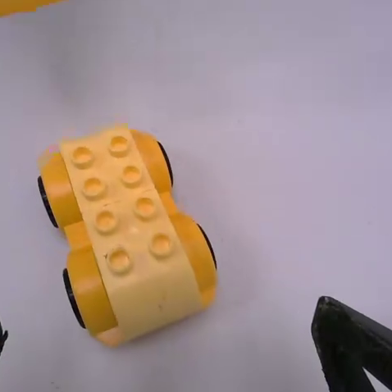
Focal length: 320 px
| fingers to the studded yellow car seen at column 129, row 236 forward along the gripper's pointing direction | 3 cm |
